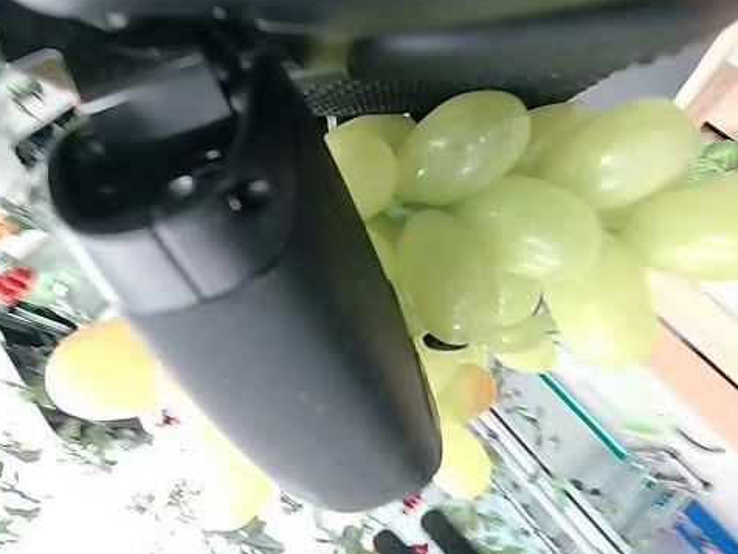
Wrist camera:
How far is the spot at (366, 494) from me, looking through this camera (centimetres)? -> ~8.6 centimeters
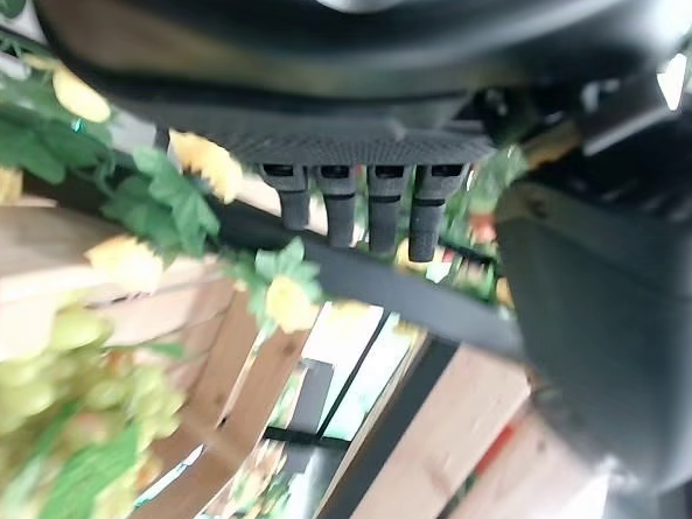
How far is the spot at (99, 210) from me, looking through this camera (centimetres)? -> ~19.0 centimeters
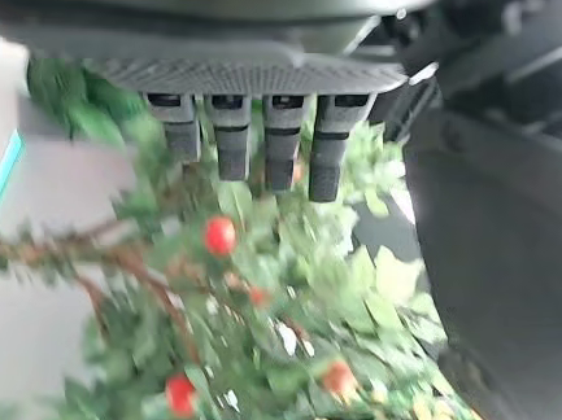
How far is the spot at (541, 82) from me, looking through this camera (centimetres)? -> ~5.5 centimeters
